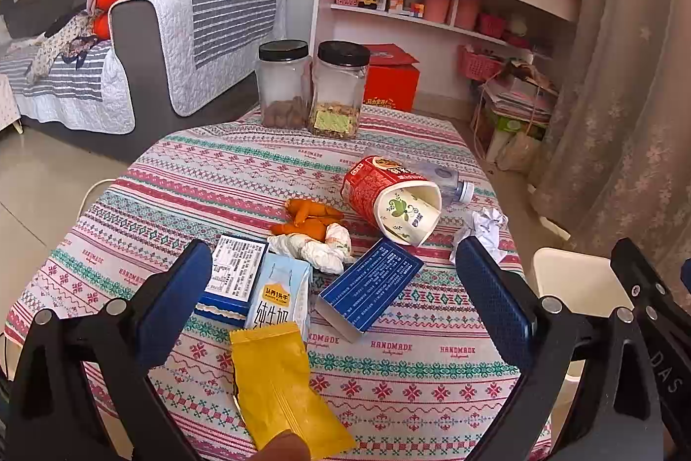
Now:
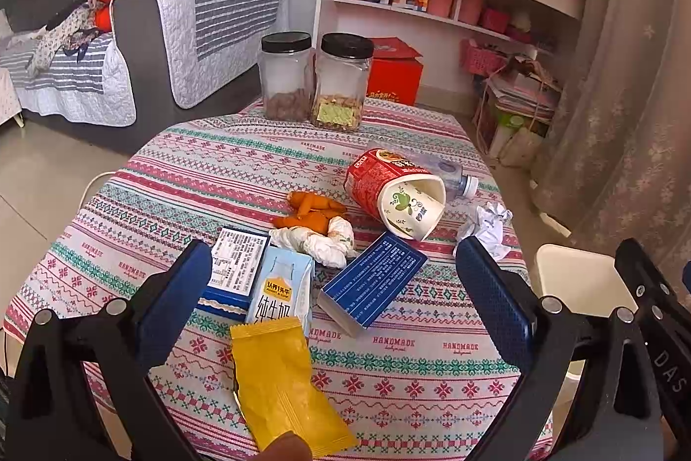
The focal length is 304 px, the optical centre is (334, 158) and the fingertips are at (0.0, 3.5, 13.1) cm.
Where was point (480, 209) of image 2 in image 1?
[476, 214]
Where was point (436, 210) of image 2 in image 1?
[433, 216]
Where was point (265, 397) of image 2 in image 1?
[265, 401]
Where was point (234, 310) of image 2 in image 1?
[234, 316]
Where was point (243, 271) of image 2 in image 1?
[242, 277]
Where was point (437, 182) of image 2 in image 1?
[433, 188]
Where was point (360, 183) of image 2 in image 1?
[356, 190]
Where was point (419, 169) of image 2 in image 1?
[415, 176]
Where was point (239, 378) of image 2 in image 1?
[238, 382]
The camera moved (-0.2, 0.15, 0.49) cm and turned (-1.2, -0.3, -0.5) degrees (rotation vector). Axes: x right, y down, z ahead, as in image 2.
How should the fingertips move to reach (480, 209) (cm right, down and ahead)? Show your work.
Match in image 1: (476, 214)
Lens distortion: too large to triangulate
Depth ≈ 30.6 cm
Right of the camera ≈ 16.3 cm
Down from the camera ≈ 5.7 cm
Offset = (right, down, depth) − fingertips = (16.3, 5.7, 30.6) − (0.0, 3.5, 13.1) = (16.3, 2.2, 17.5) cm
Is that point where the fingertips would close? no
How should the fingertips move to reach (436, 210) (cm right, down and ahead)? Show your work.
Match in image 1: (433, 216)
Lens distortion: small
With the camera's turn undone = (433, 216) rotated by (1.2, 0.3, 0.5) degrees = (434, 210)
Shift in x = 434 − 436 = -2 px, too small to triangulate
Depth ≈ 32.8 cm
Right of the camera ≈ 11.7 cm
Down from the camera ≈ 6.0 cm
Offset = (right, down, depth) − fingertips = (11.7, 6.0, 32.8) − (0.0, 3.5, 13.1) = (11.7, 2.5, 19.7) cm
Is that point where the fingertips would close? no
